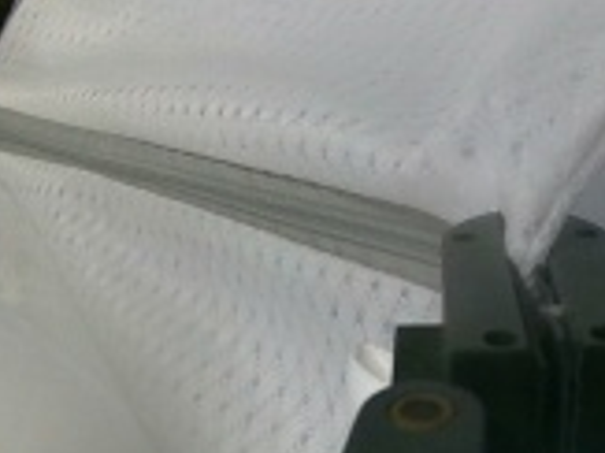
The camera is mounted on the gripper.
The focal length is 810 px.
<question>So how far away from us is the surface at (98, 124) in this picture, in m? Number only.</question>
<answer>0.268</answer>
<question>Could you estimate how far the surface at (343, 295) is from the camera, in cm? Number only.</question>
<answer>17.0</answer>
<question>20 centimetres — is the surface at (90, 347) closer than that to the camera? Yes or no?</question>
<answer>No.</answer>
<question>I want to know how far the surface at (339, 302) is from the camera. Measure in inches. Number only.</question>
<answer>6.7</answer>
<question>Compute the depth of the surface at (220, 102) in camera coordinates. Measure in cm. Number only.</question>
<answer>22.0</answer>
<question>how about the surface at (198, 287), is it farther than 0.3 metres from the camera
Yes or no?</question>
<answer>No.</answer>
